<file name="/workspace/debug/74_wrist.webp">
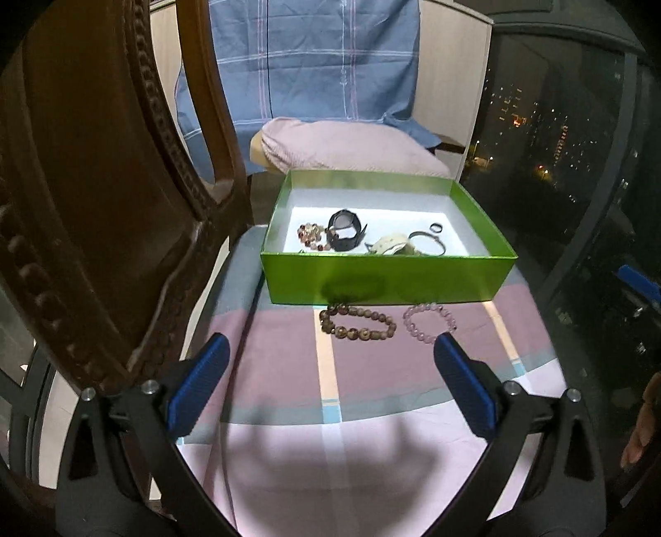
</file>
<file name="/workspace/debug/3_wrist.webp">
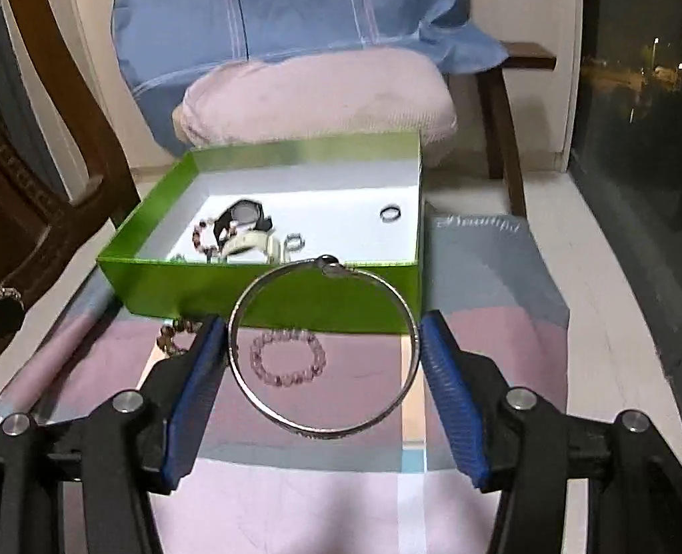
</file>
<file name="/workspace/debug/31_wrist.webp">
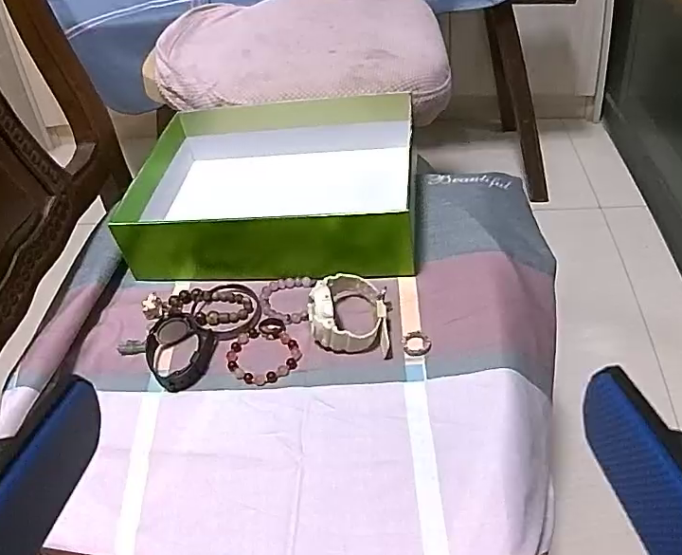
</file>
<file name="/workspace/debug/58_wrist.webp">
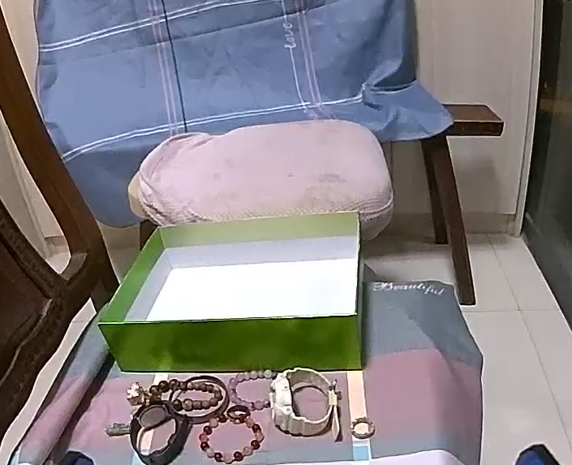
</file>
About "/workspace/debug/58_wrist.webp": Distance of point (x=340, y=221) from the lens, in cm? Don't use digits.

Sixty-three centimetres.

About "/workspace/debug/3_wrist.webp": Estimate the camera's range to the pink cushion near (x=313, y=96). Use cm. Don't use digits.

Fifty centimetres.

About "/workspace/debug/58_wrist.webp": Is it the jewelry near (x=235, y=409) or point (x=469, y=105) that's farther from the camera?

Point (x=469, y=105).

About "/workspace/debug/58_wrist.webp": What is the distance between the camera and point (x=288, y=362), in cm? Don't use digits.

Forty-nine centimetres.

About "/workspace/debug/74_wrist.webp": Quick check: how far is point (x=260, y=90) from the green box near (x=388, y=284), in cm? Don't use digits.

Eighty-nine centimetres.

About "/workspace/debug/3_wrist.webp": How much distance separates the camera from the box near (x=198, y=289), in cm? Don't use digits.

Thirty-one centimetres.

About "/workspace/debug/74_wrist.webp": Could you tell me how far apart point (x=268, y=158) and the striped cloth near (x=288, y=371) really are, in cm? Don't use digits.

Thirty-six centimetres.

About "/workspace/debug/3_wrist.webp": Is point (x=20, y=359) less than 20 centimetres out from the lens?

No.

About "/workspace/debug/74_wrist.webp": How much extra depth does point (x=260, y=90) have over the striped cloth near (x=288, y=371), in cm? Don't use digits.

Fifty-five centimetres.

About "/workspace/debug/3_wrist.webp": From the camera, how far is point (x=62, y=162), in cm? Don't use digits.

One hundred eleven centimetres.

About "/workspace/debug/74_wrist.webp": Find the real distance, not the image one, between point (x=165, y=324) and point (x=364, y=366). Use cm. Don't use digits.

Seventeen centimetres.

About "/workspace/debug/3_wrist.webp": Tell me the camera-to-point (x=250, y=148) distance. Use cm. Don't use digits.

Forty-four centimetres.

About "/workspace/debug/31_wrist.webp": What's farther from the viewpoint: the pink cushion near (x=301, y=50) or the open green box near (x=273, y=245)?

The pink cushion.

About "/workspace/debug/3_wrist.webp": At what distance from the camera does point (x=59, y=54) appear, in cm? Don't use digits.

Thirty centimetres.

